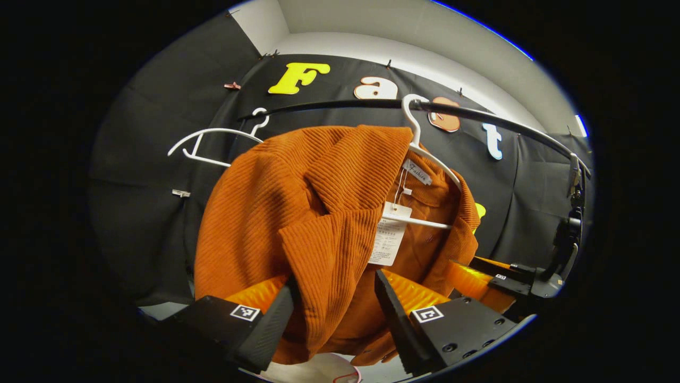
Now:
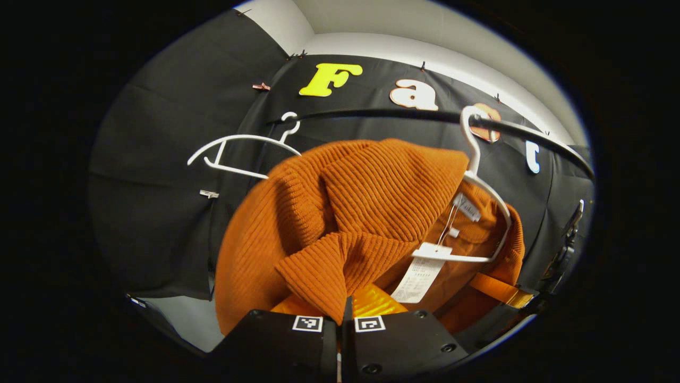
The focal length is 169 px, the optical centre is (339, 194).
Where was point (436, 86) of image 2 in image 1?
[399, 83]
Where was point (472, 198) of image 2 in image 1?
[421, 164]
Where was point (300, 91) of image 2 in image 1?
[270, 90]
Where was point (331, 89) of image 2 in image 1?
[299, 87]
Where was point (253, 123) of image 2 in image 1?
[223, 120]
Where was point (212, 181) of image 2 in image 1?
[183, 180]
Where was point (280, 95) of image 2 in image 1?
[250, 93]
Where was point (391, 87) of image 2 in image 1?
[356, 84]
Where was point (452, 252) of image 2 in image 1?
[412, 214]
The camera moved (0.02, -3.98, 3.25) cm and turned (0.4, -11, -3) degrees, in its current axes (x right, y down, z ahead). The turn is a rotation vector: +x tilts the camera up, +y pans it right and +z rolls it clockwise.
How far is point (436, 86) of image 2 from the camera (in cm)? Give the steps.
Match in image 1: (399, 83)
Lens distortion: too large to triangulate
Depth by eye ≈ 57.8 cm
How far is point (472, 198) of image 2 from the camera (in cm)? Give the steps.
Match in image 1: (421, 164)
Lens distortion: too large to triangulate
Depth by eye ≈ 14.2 cm
